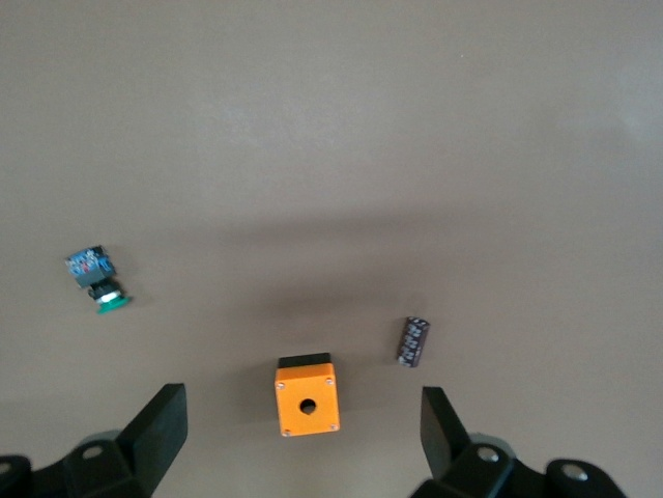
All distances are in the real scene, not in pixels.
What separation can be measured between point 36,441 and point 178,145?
445mm

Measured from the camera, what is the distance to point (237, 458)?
0.574 m

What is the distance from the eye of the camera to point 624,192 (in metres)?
0.541

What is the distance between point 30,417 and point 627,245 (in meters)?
0.849

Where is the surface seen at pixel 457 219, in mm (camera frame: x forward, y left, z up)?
(528, -162, 41)

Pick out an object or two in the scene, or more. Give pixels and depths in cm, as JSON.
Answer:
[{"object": "green-capped button", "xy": [98, 281], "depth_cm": 47.5}]

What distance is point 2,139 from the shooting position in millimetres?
458

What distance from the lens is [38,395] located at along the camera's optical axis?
1.723 ft

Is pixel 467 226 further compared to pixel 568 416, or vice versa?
pixel 568 416

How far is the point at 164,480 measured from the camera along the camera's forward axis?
1.873 ft

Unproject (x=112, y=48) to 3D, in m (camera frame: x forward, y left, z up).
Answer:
(0.450, 0.251, 0.229)

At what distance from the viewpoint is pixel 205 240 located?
1.652 feet

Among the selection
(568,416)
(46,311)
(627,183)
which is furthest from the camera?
(568,416)

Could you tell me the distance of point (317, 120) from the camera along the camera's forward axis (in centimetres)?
48.6

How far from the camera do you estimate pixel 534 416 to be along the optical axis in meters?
0.603

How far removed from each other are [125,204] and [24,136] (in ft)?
0.435

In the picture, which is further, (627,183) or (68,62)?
(627,183)

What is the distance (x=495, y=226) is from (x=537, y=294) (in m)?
0.119
